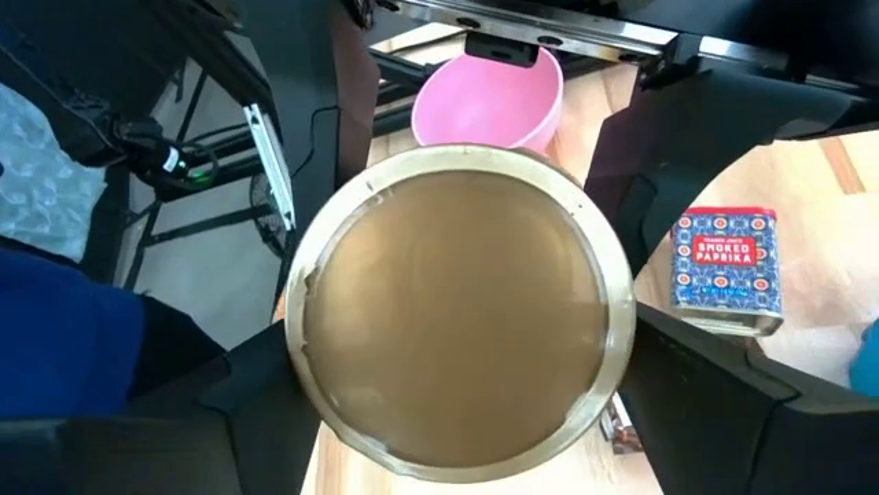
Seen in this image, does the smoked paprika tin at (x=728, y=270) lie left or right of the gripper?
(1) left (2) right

2

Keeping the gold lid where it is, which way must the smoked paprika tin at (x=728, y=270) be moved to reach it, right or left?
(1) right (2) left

2

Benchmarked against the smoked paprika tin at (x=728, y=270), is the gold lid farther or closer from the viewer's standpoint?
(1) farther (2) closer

2

